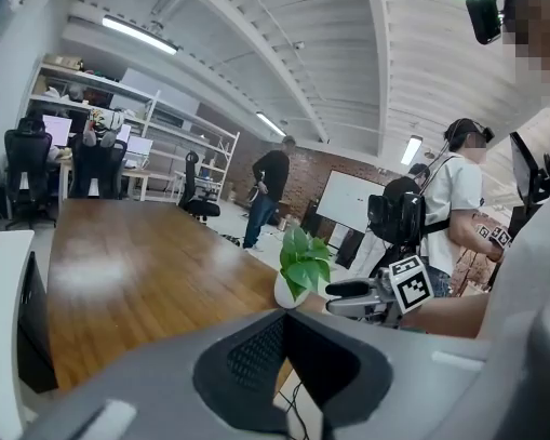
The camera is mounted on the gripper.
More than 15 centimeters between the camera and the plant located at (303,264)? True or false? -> True.
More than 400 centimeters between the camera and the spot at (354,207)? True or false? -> False.
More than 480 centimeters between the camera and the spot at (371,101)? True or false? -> False.
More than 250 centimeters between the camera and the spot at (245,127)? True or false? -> True.
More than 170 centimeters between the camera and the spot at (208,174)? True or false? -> True.
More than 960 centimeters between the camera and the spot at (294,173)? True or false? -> False.
